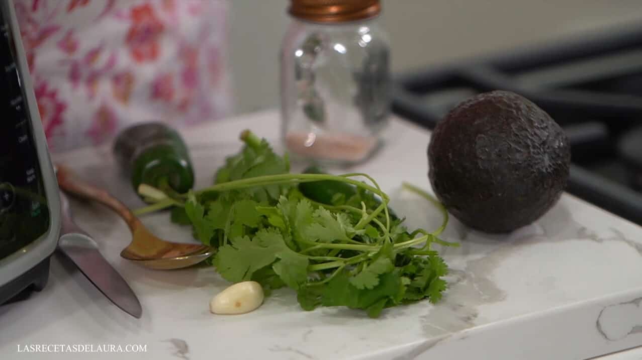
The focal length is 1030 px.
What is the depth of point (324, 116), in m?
0.71
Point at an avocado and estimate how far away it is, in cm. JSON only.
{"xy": [498, 162], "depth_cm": 52.6}
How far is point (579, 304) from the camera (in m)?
0.49
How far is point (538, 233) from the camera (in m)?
0.57
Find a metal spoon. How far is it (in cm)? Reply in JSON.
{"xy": [141, 235], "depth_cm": 55.9}
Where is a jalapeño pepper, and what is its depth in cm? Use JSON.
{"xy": [331, 190], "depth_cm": 55.9}
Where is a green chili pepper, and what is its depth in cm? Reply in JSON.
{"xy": [155, 157], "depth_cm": 61.1}
